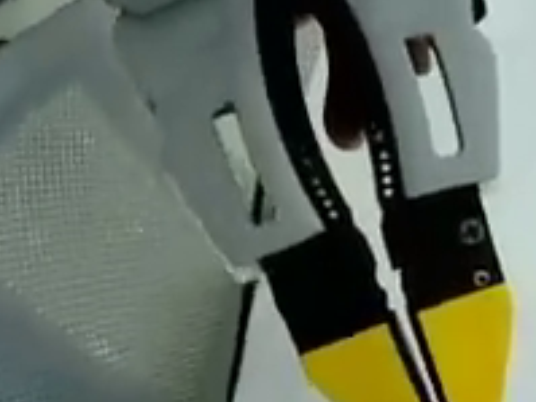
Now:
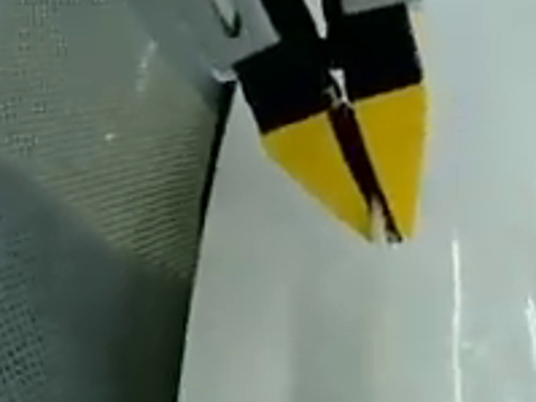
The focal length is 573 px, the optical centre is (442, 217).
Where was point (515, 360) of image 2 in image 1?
out of view
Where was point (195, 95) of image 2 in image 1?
[216, 262]
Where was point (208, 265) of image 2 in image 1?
out of view
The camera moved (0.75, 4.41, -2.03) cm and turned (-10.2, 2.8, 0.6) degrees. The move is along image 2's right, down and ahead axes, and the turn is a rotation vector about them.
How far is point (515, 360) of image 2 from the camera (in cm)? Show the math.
Same point in image 1: out of view, so can't triangulate
Depth ~ 22.7 cm
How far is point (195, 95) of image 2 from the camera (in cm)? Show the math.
Same point in image 1: (216, 262)
Lens distortion: too large to triangulate
Depth ~ 30.0 cm
